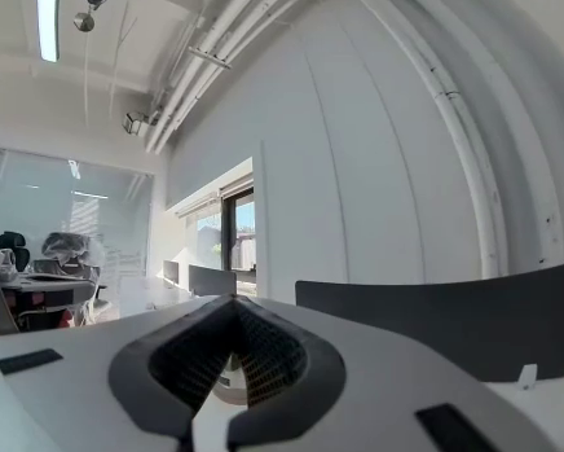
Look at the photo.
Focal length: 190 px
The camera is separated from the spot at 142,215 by 249.8cm.
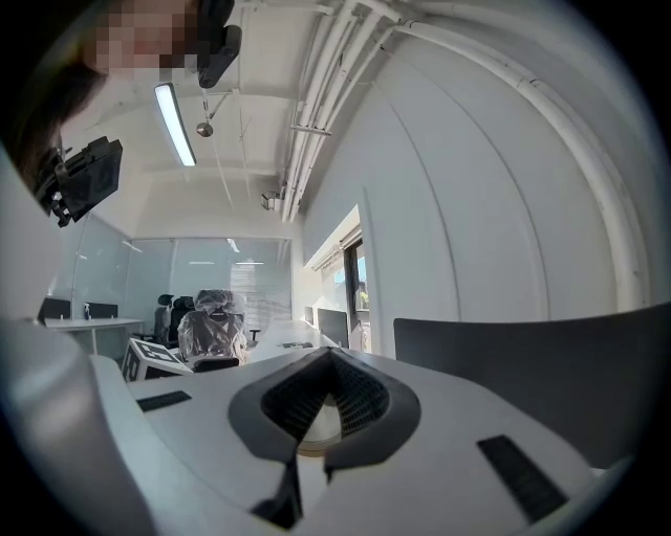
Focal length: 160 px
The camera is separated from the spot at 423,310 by 63.7cm.
